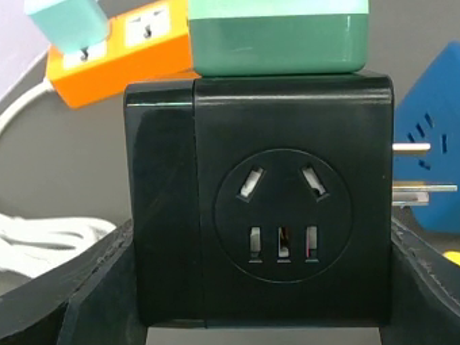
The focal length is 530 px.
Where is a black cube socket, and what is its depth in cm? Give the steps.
Location: (260, 176)
Edges: (131, 199), (390, 199)
Apparent size = 390 - 131 = 259 px
Physical size ≈ 5.8 cm
Depth = focal length × physical size / apparent size = 530 × 5.8 / 259 = 11.9 cm
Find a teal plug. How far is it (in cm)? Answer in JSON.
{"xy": [61, 7], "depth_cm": 36.0}
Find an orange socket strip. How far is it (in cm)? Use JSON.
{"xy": [146, 45], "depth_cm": 36.8}
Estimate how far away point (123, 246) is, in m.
0.12
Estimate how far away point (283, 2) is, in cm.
11.8
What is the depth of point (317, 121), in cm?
11.5
